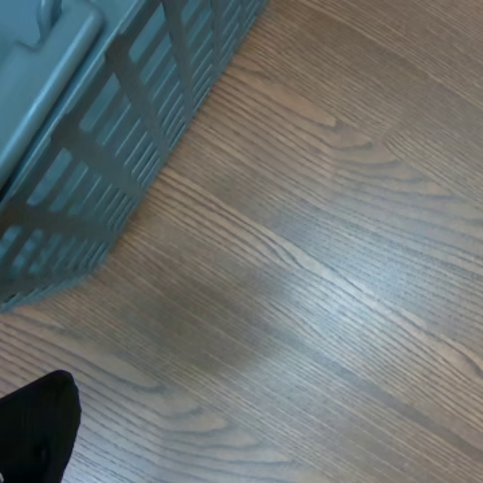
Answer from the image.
Ignoring sideways offset, the grey slatted basket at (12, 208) is ahead of the fingertips along the gripper's axis by 0.073 m.
The grey slatted basket is positioned to the gripper's left.
